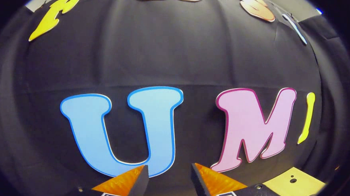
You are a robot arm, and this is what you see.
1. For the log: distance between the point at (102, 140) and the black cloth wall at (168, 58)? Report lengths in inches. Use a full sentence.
The actual distance between the point at (102, 140) and the black cloth wall at (168, 58) is close to 11.7 inches.
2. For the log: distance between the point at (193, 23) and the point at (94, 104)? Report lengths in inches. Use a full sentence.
The actual distance between the point at (193, 23) and the point at (94, 104) is close to 14.8 inches.
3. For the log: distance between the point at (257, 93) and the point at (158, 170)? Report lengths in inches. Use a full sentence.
The actual distance between the point at (257, 93) and the point at (158, 170) is close to 15.5 inches.
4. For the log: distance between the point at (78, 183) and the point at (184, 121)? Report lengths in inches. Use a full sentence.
The actual distance between the point at (78, 183) and the point at (184, 121) is close to 20.1 inches.
